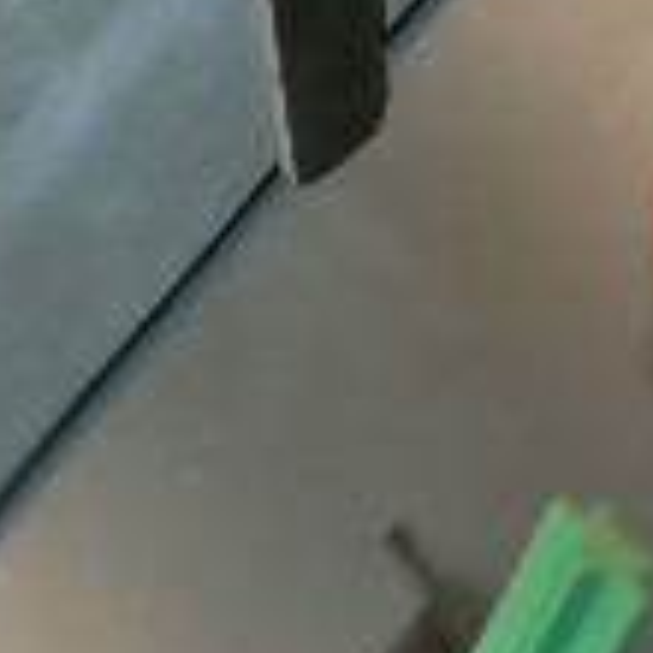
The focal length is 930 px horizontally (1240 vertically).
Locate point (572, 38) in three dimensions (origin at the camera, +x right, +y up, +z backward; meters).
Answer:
(0.114, 0.099, -0.431)

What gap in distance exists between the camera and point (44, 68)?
1.414ft

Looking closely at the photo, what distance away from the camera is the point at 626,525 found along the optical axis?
35.3cm

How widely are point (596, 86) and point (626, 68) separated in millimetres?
15

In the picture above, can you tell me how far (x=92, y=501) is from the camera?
43.4 cm

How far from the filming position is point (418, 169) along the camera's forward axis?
17.11 inches

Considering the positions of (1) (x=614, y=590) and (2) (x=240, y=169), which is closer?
(1) (x=614, y=590)

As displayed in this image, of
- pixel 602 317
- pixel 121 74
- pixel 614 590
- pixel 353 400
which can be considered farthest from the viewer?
pixel 121 74

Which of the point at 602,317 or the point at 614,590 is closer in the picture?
the point at 614,590

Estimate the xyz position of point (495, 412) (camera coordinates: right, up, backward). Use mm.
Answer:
(71, -27, -386)

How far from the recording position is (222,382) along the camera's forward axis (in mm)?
432

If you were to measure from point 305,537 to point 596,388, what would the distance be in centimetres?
13.1

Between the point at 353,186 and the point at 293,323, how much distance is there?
0.184ft

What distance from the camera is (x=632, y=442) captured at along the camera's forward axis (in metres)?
0.362

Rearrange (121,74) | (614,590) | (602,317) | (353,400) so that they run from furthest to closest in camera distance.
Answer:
(121,74) → (353,400) → (602,317) → (614,590)

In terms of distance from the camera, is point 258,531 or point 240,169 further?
point 240,169

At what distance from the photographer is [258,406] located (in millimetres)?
423

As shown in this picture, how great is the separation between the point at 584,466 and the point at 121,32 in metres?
0.245

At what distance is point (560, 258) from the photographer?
0.398 m

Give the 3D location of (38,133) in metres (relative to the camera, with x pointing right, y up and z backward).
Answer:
(-0.121, 0.060, -0.432)

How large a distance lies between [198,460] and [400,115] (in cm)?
15.2

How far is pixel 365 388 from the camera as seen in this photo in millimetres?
408

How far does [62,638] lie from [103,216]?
141 millimetres
